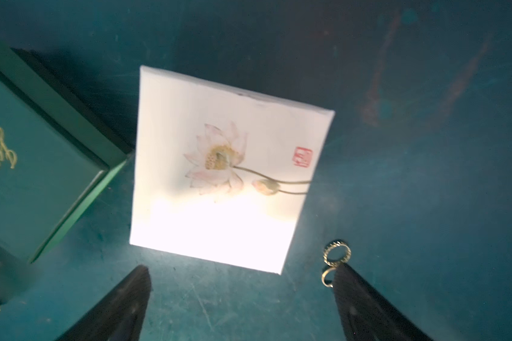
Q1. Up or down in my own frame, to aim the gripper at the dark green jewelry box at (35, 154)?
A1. In the gripper frame, the vertical direction toward the dark green jewelry box at (35, 154) is up.

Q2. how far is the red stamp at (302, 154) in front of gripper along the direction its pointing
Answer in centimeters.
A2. Moving straight along its axis, the tool tip reaches the level of the red stamp at (302, 154) after 2.5 cm.

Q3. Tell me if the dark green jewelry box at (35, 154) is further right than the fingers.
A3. no

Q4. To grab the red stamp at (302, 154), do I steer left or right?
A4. To center on the red stamp at (302, 154), the arm must translate right.

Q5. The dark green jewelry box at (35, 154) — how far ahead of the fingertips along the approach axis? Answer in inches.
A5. The dark green jewelry box at (35, 154) lies ahead of the gripper tips, along the gripper axis, by 1.1 in.

